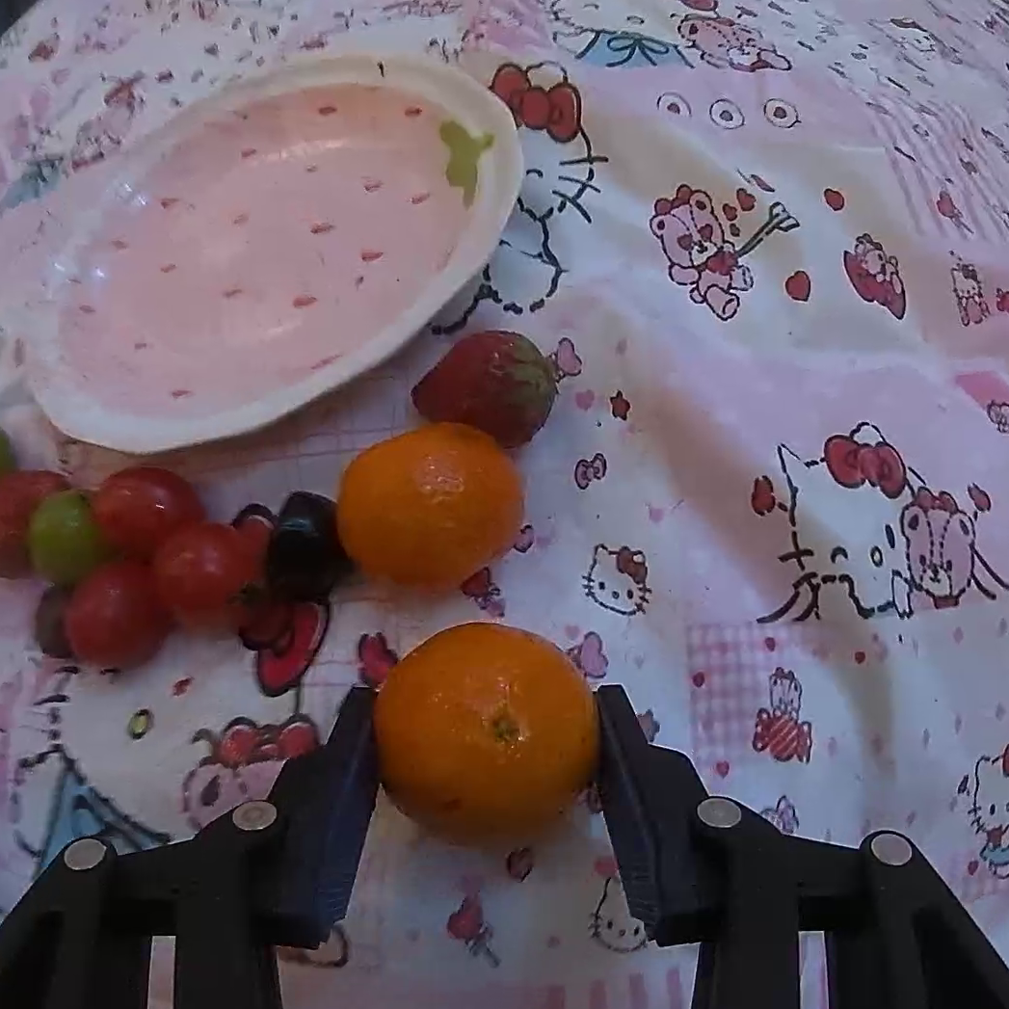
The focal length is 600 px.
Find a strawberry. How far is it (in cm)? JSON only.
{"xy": [491, 383], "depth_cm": 14.1}
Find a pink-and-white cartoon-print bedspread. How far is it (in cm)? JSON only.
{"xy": [904, 479], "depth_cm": 12.6}
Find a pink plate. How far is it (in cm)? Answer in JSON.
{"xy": [288, 230], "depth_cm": 19.6}
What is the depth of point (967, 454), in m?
0.125
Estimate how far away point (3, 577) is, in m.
0.155
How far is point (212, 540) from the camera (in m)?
0.141
